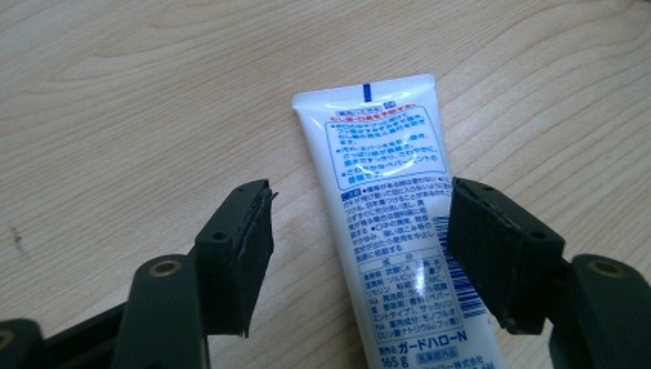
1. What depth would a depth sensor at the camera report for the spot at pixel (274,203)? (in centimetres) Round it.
14 cm
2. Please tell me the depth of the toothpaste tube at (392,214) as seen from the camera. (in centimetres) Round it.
11 cm
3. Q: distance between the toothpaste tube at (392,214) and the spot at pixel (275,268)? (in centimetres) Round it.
5 cm
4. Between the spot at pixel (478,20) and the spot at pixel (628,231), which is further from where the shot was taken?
the spot at pixel (478,20)
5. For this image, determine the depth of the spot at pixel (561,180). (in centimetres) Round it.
14 cm
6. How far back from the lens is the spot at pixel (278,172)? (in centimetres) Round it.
14 cm
